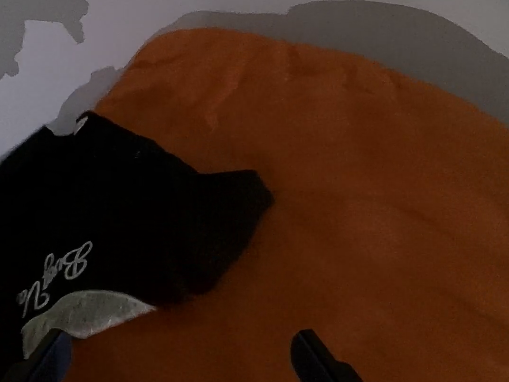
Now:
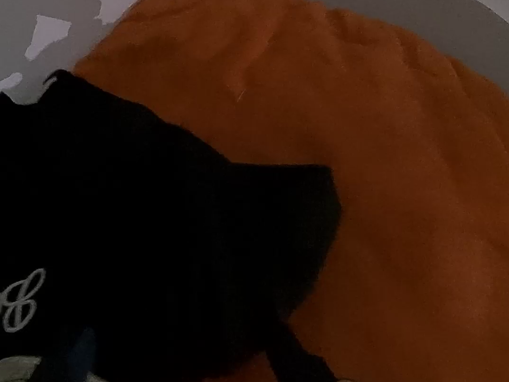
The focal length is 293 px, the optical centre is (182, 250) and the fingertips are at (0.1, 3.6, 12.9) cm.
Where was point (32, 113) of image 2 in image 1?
[65, 141]
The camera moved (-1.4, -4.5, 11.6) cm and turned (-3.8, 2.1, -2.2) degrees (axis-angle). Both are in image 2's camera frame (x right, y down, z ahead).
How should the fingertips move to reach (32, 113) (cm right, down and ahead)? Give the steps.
Same point in image 1: (65, 141)
Lens distortion: too large to triangulate
Estimated depth ≈ 24.1 cm
Right of the camera ≈ -14.9 cm
Down from the camera ≈ -13.6 cm
Offset = (right, down, depth) - fingertips = (-14.9, -13.6, 24.1) - (0.1, 3.6, 12.9) = (-15.0, -17.2, 11.2) cm
Between the fingers? no
